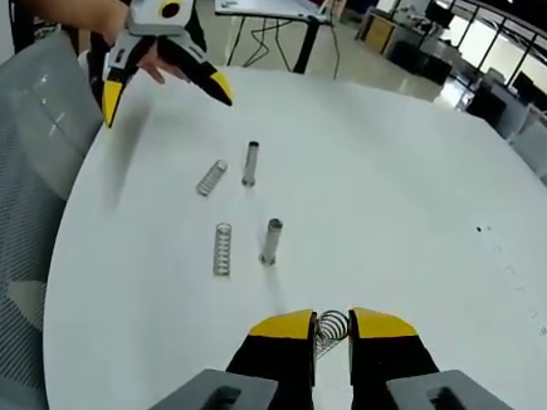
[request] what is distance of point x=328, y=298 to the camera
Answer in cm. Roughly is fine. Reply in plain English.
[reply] I'd estimate 24 cm.
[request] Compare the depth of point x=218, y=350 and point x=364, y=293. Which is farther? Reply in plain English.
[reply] Point x=364, y=293 is further away.
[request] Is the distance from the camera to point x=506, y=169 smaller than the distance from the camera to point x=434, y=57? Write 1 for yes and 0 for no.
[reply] 1
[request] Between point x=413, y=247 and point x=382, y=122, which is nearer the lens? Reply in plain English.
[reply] Point x=413, y=247.
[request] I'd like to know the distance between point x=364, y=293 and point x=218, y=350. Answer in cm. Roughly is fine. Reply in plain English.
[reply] About 15 cm apart.
